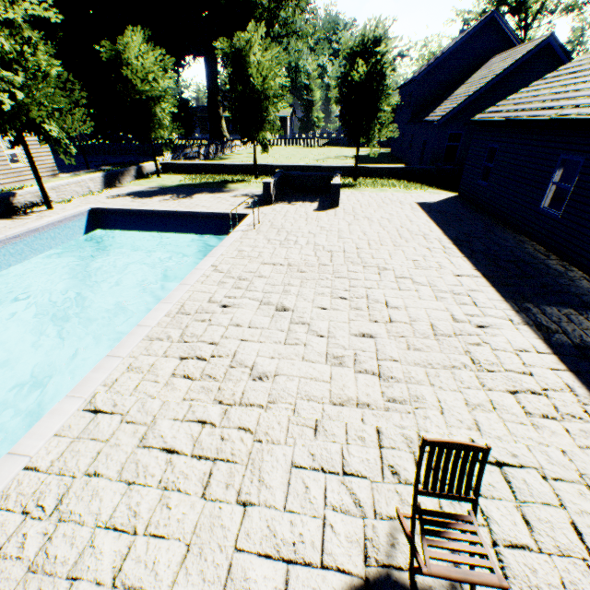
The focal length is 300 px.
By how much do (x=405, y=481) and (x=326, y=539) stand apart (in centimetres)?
103

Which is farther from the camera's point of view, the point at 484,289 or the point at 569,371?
the point at 484,289

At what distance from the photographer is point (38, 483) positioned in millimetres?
3162

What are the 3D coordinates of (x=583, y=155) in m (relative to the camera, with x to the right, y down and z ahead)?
(7.69, -3.73, 7.87)

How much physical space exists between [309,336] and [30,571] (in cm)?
410

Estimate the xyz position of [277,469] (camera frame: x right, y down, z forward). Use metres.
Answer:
(-0.20, 1.95, 3.29)

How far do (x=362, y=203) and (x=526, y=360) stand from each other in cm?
1091

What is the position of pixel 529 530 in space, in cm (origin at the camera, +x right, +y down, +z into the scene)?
(223, 224, 280)

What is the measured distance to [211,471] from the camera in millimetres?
3275

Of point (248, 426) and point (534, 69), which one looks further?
point (534, 69)

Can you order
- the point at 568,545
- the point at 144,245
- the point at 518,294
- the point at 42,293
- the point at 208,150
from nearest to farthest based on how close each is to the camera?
1. the point at 568,545
2. the point at 518,294
3. the point at 42,293
4. the point at 144,245
5. the point at 208,150

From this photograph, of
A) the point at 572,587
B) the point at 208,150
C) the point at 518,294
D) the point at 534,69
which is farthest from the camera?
the point at 208,150

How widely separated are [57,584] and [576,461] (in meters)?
5.32

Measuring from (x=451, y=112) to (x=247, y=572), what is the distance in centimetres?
2462

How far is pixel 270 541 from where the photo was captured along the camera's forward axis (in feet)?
8.95

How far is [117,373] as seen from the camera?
4.54 metres

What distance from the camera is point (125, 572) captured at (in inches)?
100

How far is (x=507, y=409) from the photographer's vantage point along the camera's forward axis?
3980 mm

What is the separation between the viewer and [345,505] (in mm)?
2984

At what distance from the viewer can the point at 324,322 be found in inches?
225

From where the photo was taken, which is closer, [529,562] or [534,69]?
[529,562]

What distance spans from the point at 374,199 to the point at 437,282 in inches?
354

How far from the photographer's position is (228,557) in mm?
2629
